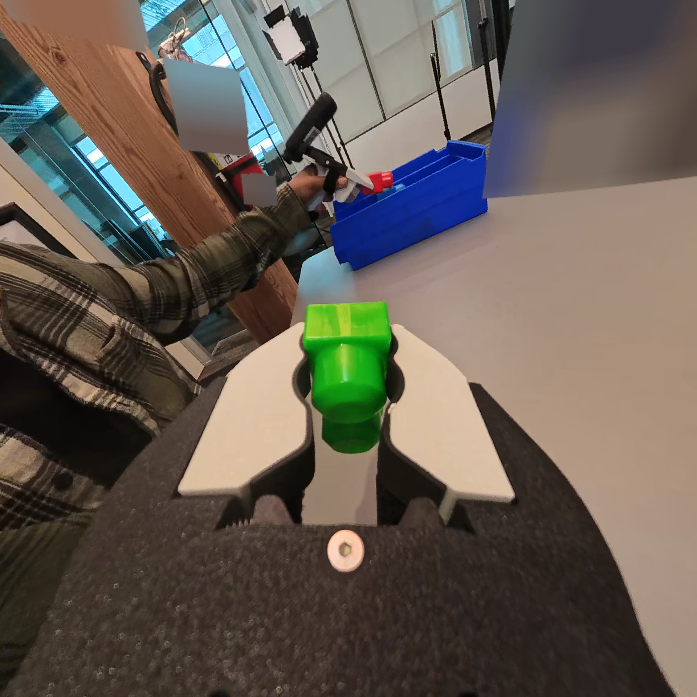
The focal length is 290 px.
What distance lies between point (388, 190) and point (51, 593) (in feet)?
2.184

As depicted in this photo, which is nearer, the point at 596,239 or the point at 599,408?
the point at 599,408

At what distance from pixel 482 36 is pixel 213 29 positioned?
139.43 inches

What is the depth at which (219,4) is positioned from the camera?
3068 mm

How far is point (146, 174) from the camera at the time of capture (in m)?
0.683

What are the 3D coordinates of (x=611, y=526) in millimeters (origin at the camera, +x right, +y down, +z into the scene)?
(146, 99, 162)

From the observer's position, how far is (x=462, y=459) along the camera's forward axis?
0.069 meters

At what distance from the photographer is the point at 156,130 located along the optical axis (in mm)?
638

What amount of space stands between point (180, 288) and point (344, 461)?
16.04 inches

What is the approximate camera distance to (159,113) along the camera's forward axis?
2.082 ft

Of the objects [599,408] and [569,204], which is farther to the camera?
[569,204]

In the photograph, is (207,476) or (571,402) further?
(571,402)

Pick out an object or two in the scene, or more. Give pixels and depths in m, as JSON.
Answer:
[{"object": "plaid sleeve", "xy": [211, 264], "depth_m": 0.524}, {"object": "green block", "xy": [347, 358], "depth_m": 0.098}, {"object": "grey bench", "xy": [528, 320], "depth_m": 0.298}]

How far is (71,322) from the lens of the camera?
28.7 cm

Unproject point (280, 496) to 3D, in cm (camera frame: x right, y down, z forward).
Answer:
(-1.6, 3.5, 7.0)

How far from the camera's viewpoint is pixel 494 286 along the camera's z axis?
36.2cm

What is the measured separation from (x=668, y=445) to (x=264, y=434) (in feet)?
0.792

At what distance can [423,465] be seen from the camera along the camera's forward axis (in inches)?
2.64
